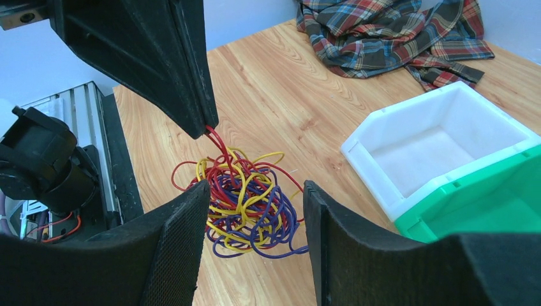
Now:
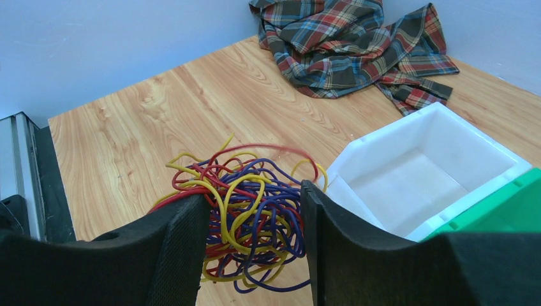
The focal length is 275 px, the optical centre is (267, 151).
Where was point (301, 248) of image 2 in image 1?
moved
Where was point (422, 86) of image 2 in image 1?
[452, 69]
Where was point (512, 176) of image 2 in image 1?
[522, 148]
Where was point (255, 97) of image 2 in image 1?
[290, 75]
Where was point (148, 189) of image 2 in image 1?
[194, 147]
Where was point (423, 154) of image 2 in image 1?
[444, 131]
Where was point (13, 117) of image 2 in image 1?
[85, 85]
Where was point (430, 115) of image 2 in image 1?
[452, 93]
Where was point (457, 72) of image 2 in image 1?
[492, 57]
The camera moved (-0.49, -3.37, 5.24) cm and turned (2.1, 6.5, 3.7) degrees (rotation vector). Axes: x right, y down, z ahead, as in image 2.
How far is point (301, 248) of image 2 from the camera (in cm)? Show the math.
In image 1: it moved, so can't triangulate
Depth by eye ≈ 13.6 cm
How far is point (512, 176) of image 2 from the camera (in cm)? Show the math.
In image 1: (522, 148)
Lens distortion: small
Corrected for the turn = (522, 148) rotated by (-2.1, -6.5, -3.7) degrees = (469, 144)
Shift in x = 469 − 512 = -43 px
Pixels from centre = 469 − 267 = 202 px
Depth = (focal length × move right − pixels from centre × move ahead) ÷ shift = (275 × (-0.49) − 202 × 5.24) ÷ (-43) = (-134.75 − 1058.48) ÷ (-43) = -1193.23 ÷ (-43) = 27.7 cm
